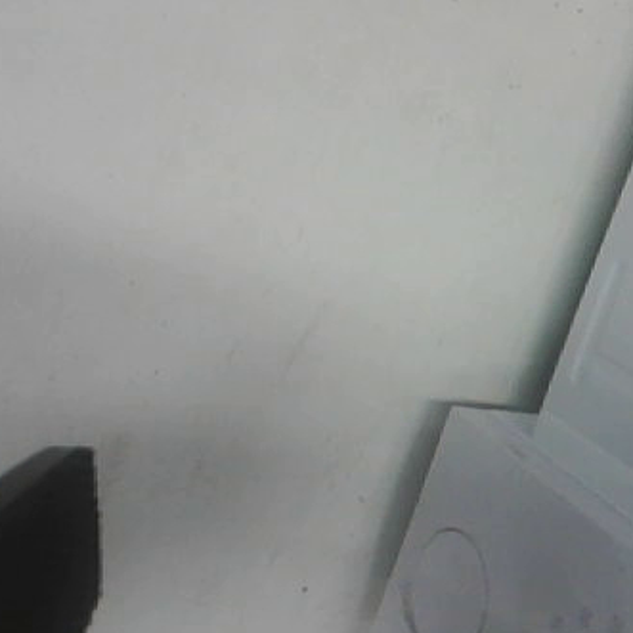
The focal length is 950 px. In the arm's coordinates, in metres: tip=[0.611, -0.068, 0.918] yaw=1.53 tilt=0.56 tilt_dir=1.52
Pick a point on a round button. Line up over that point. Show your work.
Round button: pixel (450, 591)
Spot straight below the gripper: (93, 201)
Error right in the picture ~ 0.071 m
Error up in the picture ~ -0.109 m
Picture right, in the arm's axes = (cos(yaw), sin(yaw)) = (cos(1.53), sin(1.53)) = (0.041, 0.999)
Picture up, in the arm's axes = (-sin(yaw), cos(yaw)) = (-0.999, 0.041)
Move = error right * picture right + error up * picture up = 0.071 * (0.041, 0.999) + (-0.109) * (-0.999, 0.041) = (0.112, 0.066) m
New position = tip + move = (0.611, -0.068) + (0.112, 0.066) = (0.723, -0.002) m
Length of the move = sqrt(0.112**2 + 0.066**2) = 0.130 m
Already lined up (within 0.02 m)? 0.130 >= 0.02, so no
